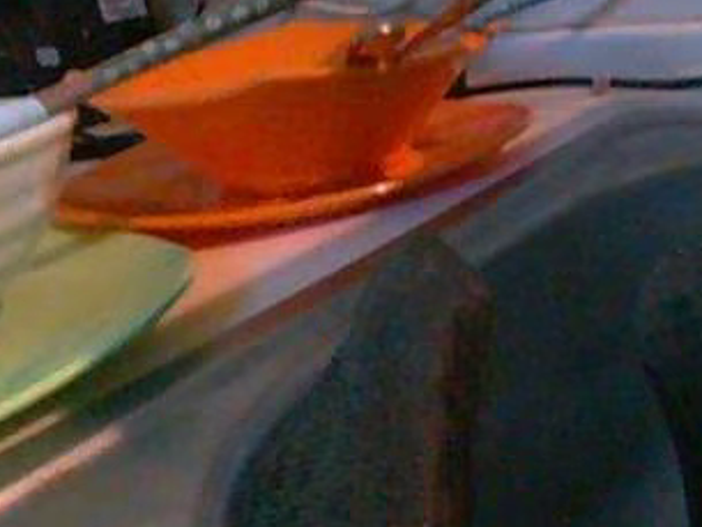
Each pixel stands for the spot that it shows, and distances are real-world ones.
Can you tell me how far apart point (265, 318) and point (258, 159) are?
0.362 ft

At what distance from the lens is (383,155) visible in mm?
413

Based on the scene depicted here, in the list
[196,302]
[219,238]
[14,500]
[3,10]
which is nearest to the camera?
[14,500]

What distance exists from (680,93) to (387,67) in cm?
18.7

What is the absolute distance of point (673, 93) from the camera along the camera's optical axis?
0.468 metres

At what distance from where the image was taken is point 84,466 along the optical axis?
0.234 meters

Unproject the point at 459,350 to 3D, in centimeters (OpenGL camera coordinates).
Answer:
(1.0, -0.8, -8.2)

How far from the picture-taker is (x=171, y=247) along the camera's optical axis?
0.326 metres

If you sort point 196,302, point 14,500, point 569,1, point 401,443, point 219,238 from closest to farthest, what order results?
point 401,443
point 14,500
point 196,302
point 219,238
point 569,1

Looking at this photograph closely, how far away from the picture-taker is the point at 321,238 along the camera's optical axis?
0.370 meters

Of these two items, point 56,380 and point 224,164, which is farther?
point 224,164

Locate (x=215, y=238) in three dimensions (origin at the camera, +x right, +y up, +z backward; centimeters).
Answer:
(-5.3, 1.1, -38.6)

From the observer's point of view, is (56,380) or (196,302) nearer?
(56,380)

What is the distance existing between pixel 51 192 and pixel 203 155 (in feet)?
0.429

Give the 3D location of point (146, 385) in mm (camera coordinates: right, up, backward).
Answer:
(-55, -33, -267)

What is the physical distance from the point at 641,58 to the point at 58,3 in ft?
1.372

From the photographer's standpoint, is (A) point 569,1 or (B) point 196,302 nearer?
(B) point 196,302

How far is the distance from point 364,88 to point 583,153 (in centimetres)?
11.1

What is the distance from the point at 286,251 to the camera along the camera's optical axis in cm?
36.2

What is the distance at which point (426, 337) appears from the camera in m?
0.080

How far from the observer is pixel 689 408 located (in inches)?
3.37

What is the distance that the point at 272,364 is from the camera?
27.1 centimetres
